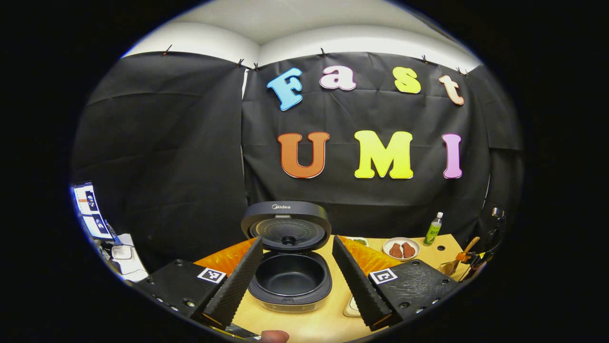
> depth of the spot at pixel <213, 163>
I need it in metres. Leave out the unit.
0.802
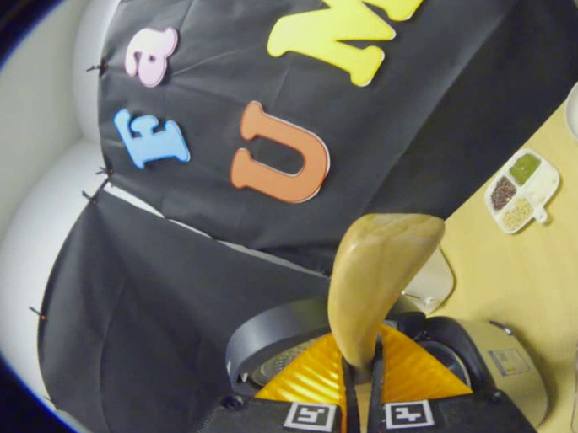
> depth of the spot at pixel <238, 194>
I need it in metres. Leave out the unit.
0.851
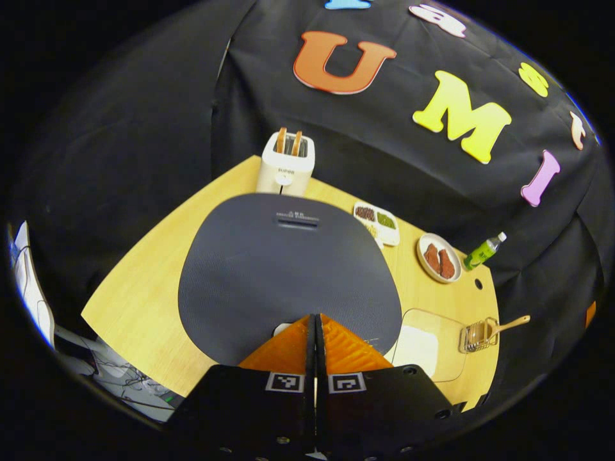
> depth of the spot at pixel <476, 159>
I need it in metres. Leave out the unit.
0.487
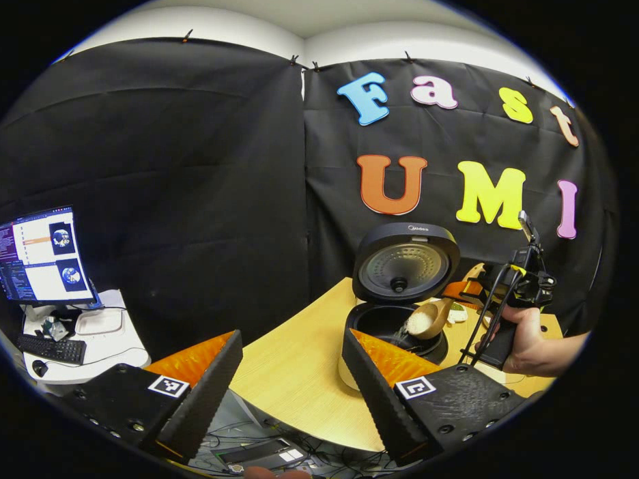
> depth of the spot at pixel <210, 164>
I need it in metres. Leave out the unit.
0.706
